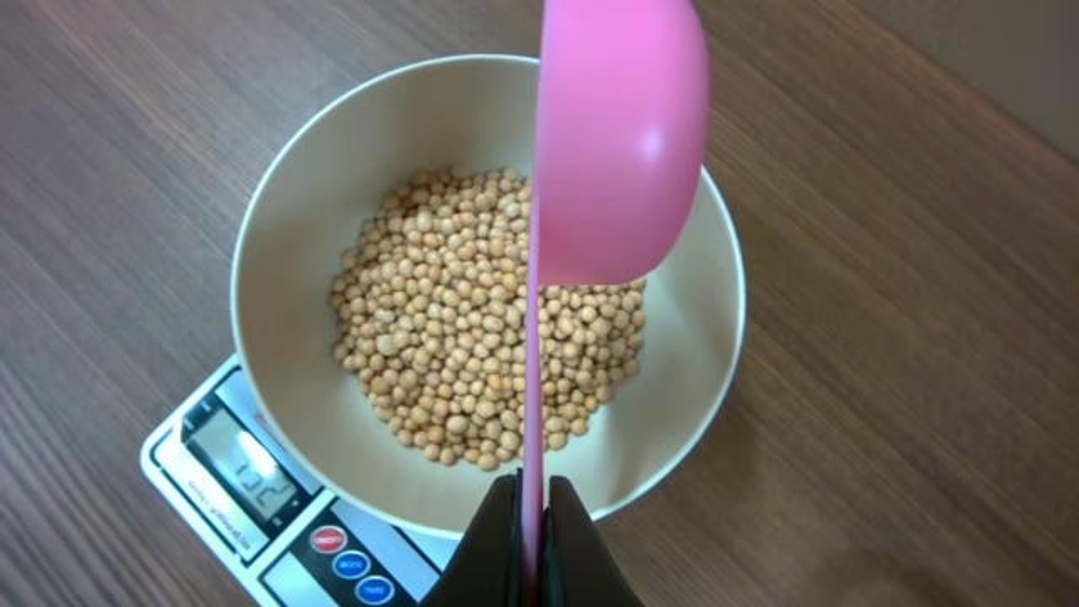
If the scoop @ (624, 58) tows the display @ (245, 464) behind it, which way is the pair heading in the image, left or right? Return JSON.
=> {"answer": "right"}
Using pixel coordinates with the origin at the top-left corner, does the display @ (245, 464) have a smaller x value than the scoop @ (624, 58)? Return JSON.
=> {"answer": "yes"}
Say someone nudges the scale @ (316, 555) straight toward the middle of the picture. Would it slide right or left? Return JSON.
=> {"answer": "right"}
